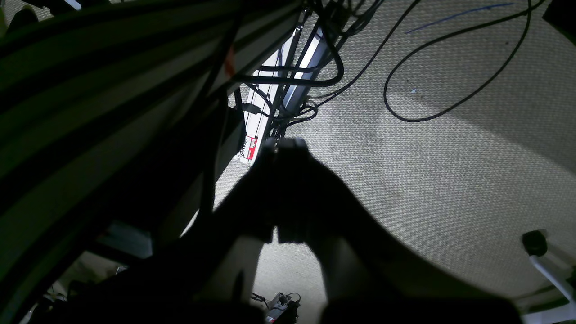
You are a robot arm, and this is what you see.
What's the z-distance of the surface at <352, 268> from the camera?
6.1 cm
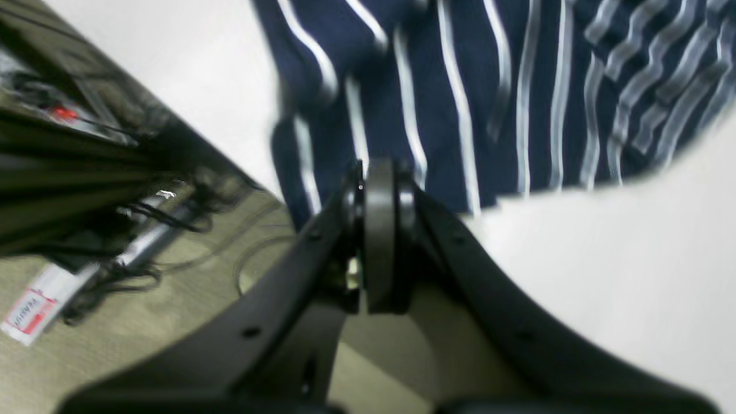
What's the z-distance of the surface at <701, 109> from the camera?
26.4 cm
